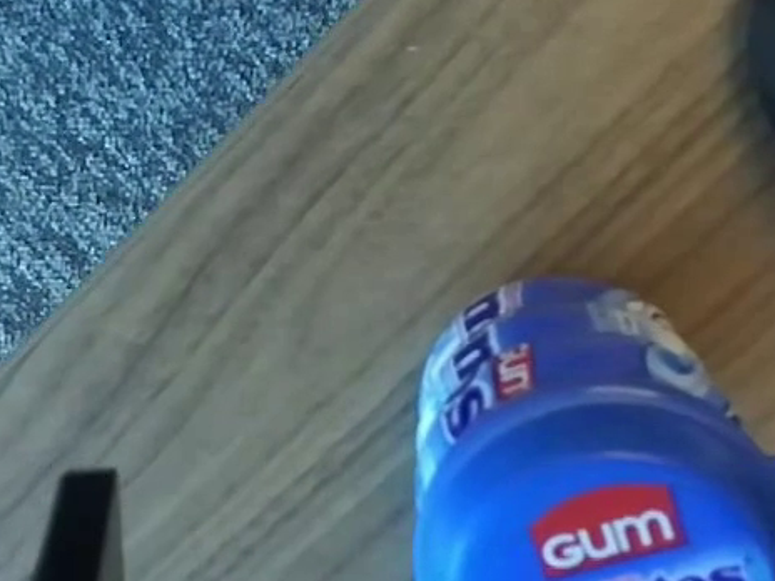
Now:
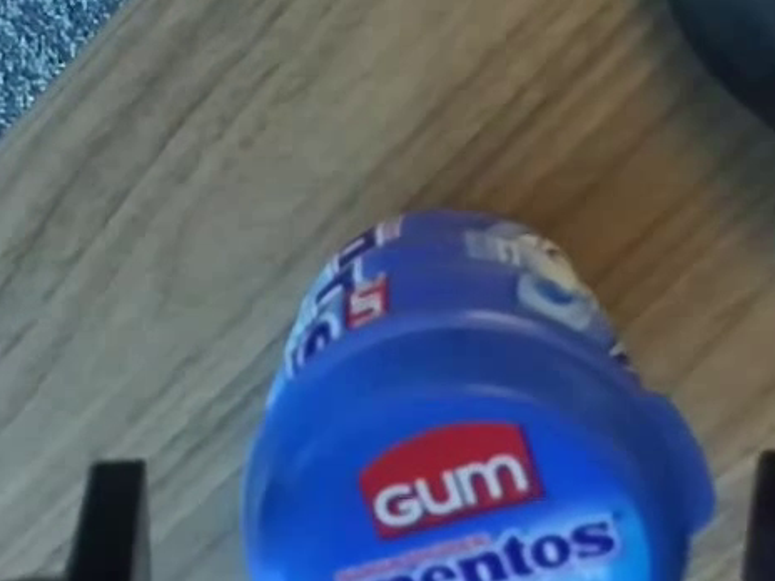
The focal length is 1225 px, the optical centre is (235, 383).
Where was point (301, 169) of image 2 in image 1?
[425, 238]
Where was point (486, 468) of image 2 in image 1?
[639, 521]
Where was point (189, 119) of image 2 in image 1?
[325, 193]
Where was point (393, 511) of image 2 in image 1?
[558, 556]
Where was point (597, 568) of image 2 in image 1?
out of view
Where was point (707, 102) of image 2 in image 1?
out of view
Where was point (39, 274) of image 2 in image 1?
[185, 329]
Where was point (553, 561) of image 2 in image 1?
out of view
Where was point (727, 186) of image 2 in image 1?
out of view
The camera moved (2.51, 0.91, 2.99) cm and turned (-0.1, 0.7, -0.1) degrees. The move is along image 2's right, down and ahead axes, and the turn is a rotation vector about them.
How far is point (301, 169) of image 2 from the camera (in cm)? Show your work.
In image 1: (425, 238)
Lens distortion: small
Corrected for the turn = (425, 238) rotated by (0.1, -0.7, 0.1) degrees = (410, 236)
Shift in x = 410 − 301 = 109 px
Pixels from centre = 410 − 235 = 175 px
Depth = (focal length × move right − pixels from centre × move ahead) ÷ shift = (1225 × 2.51 − 175 × 2.99) ÷ 109 = (3074.75 − 523.25) ÷ 109 = 2551.5 ÷ 109 = 23.4 cm
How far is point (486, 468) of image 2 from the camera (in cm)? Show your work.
In image 1: (639, 521)
Lens distortion: small
Corrected for the turn = (639, 521) rotated by (0.1, -0.7, 0.1) degrees = (622, 519)
Shift in x = 622 − 486 = 136 px
Pixels from centre = 622 − 235 = 387 px
Depth = (focal length × move right − pixels from centre × move ahead) ÷ shift = (1225 × 2.51 − 387 × 2.99) ÷ 136 = (3074.75 − 1157.13) ÷ 136 = 1917.62 ÷ 136 = 14.1 cm
